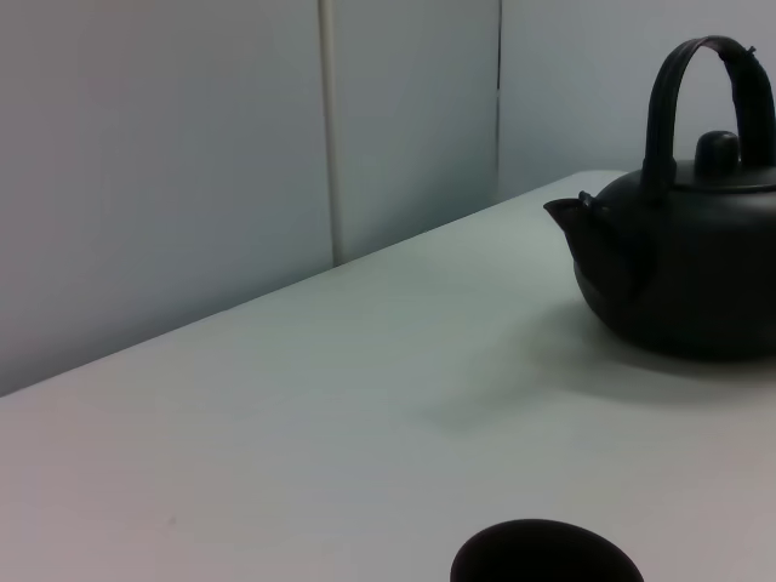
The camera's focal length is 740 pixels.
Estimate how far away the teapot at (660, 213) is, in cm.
36.1
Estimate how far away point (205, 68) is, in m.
0.443
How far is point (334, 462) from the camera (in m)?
0.307
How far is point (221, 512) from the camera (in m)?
0.280
